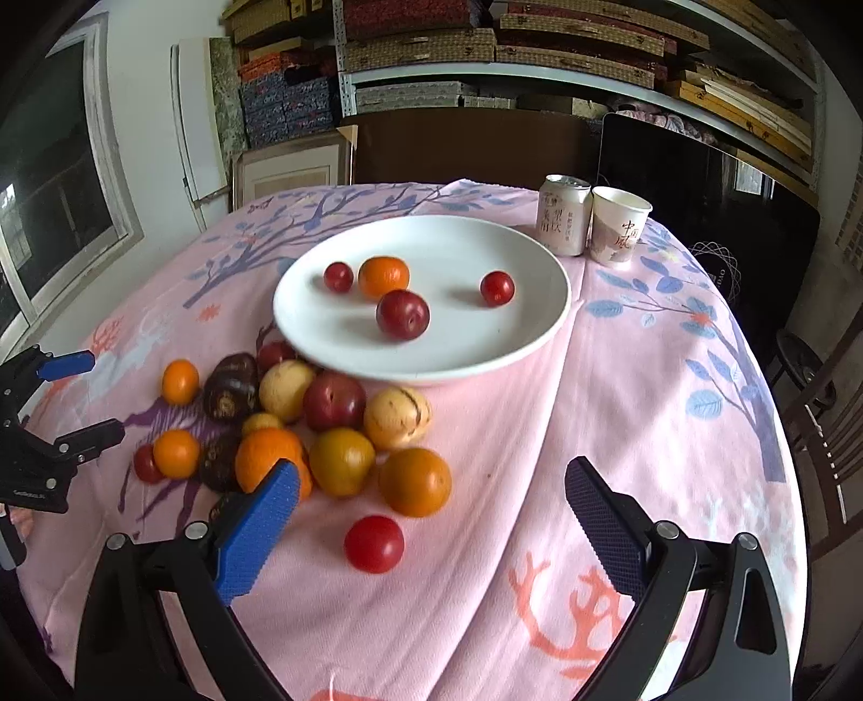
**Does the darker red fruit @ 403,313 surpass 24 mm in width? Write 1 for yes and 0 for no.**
1

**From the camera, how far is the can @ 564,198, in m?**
Close to 0.31 m.

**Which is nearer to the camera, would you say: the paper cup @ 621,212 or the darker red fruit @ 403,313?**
The darker red fruit is closest.

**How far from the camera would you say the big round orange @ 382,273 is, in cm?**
27 cm or so.

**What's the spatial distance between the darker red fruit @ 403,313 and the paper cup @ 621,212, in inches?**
That's roughly 10 in.

